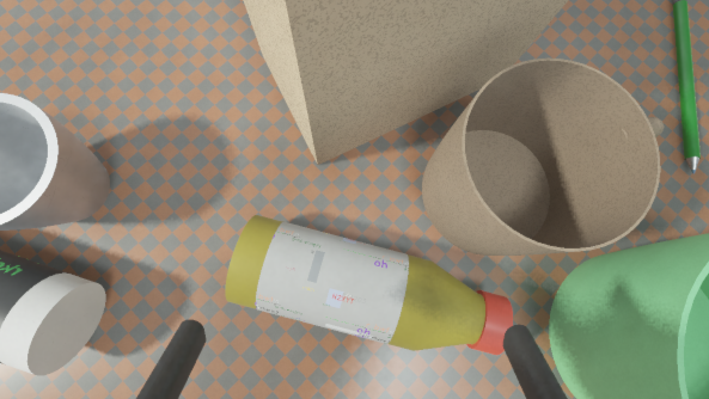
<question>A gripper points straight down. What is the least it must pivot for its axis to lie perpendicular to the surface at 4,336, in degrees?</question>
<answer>12 degrees</answer>
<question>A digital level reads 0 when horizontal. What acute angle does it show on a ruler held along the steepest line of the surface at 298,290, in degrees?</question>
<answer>19 degrees</answer>
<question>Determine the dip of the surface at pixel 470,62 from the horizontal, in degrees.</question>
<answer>90 degrees</answer>
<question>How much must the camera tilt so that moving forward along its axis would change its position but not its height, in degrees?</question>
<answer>79 degrees</answer>
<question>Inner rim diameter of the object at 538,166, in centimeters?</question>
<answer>8.0 cm</answer>
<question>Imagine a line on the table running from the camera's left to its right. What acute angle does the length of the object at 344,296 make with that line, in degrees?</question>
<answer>15 degrees</answer>
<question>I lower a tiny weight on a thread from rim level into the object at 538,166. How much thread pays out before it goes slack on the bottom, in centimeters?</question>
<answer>7.7 cm</answer>
